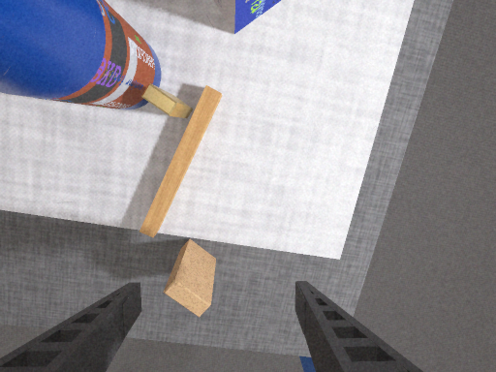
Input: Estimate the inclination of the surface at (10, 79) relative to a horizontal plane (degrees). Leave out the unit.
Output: 67
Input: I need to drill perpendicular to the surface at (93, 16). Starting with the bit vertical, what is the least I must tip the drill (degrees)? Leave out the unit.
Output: 90
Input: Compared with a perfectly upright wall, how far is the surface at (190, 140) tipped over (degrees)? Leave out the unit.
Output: 90
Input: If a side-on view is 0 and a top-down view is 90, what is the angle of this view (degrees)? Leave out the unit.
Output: 76
